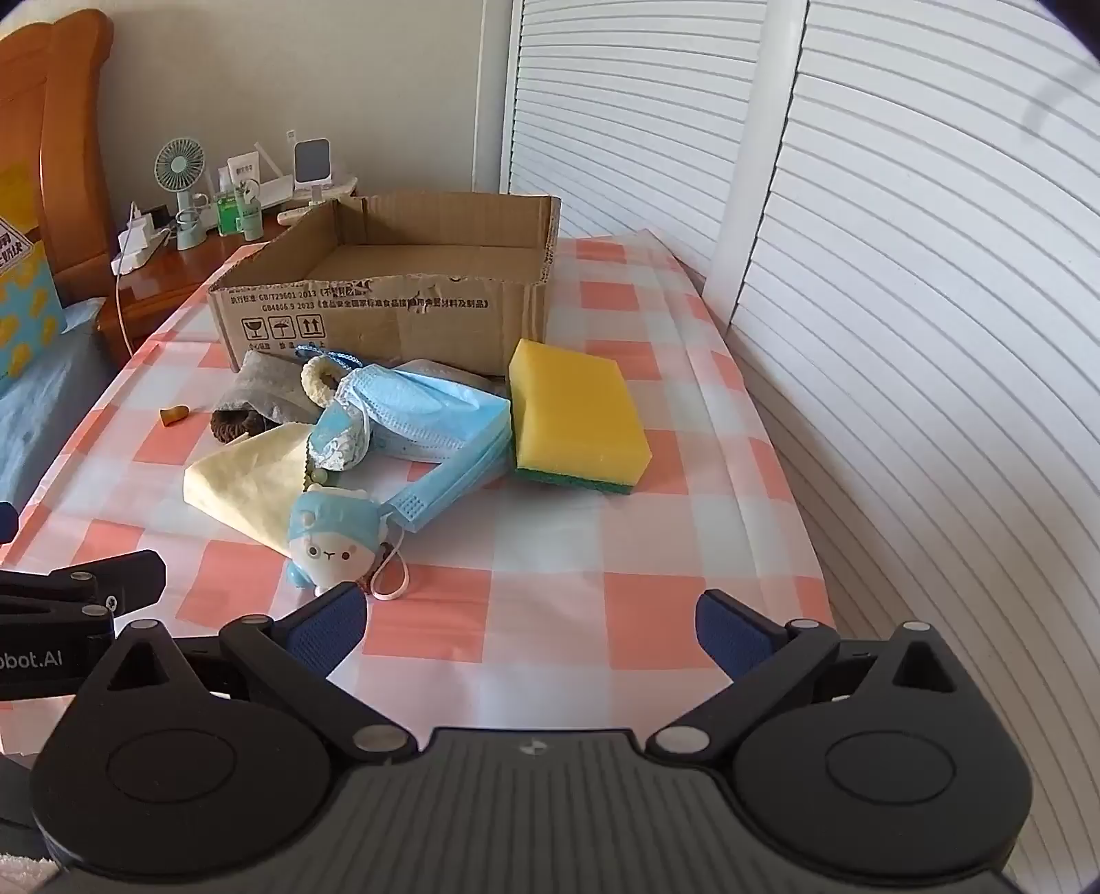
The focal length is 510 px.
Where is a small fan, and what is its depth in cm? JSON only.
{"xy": [181, 162], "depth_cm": 59.8}
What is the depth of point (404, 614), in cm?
22.6
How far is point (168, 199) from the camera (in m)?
0.747
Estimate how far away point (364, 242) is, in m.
0.506
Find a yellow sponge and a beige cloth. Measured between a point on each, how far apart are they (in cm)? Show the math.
Yellow sponge: at (575, 417), depth ≈ 27.1 cm
Beige cloth: at (246, 485), depth ≈ 25.7 cm
Difference across the image ≈ 18.7 cm
Depth difference = 27.1 - 25.7 = 1.4 cm
Straight-line distance = √(difference across the image² + depth difference²) = √(18.7² + 1.4²) = 18.8 cm
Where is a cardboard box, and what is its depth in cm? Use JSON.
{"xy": [410, 287], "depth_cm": 30.0}
